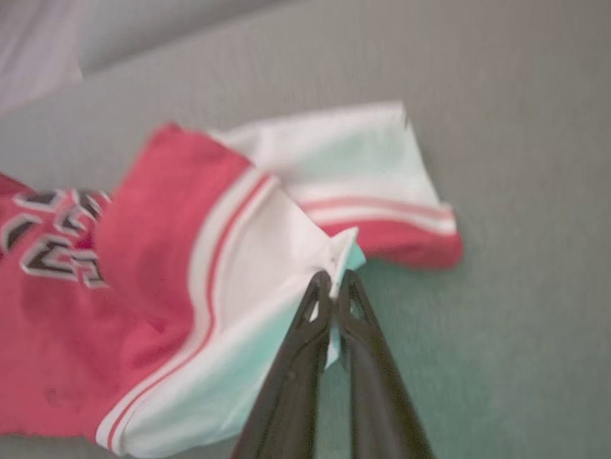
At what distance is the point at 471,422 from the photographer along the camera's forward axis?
123mm

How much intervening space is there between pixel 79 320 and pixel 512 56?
0.293 meters

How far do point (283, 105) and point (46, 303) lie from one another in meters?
0.181

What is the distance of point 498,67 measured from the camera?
0.188m

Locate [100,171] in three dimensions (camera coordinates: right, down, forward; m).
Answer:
(-0.148, -0.042, 0.241)

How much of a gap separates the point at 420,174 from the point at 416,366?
9.2 centimetres

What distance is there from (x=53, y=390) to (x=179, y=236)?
0.362 feet

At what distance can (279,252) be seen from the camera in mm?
141

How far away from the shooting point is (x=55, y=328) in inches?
6.73

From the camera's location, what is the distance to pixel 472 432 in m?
0.122

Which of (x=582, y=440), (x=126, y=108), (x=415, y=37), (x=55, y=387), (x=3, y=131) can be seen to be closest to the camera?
(x=582, y=440)

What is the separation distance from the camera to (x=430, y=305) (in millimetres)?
144

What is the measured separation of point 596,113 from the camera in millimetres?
158

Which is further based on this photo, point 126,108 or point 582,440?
point 126,108

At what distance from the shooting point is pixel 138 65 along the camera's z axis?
29.9 centimetres

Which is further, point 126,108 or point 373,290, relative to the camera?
point 126,108

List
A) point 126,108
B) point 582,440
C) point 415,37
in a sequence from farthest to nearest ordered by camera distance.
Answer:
1. point 126,108
2. point 415,37
3. point 582,440

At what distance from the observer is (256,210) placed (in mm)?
144

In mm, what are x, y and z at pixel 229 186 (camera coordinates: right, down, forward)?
(-34, -19, 147)

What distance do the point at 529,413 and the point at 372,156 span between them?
135mm

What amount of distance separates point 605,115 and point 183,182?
0.723 ft

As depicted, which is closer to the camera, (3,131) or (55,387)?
(55,387)

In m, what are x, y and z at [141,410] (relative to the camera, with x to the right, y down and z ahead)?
(-0.068, 0.075, 0.128)
